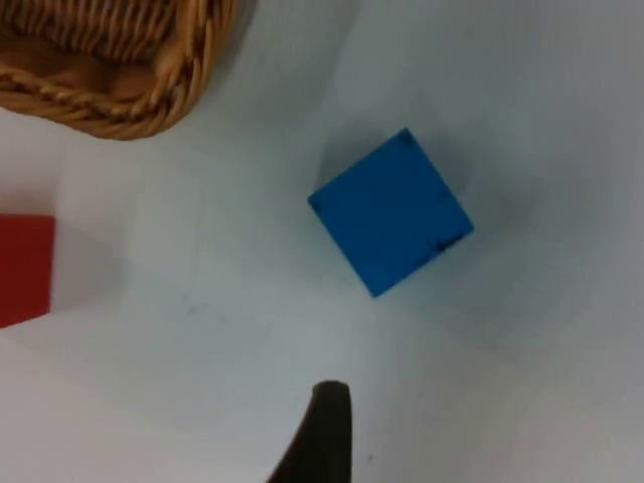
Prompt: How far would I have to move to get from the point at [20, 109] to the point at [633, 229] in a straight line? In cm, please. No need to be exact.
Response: Around 28 cm

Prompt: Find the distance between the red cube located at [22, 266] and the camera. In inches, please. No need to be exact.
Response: Around 11 in

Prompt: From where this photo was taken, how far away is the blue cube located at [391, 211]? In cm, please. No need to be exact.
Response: Around 25 cm

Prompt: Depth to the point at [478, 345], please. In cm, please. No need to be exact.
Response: Around 30 cm

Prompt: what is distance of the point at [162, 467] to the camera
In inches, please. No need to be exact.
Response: Around 12 in

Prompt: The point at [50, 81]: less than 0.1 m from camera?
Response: No

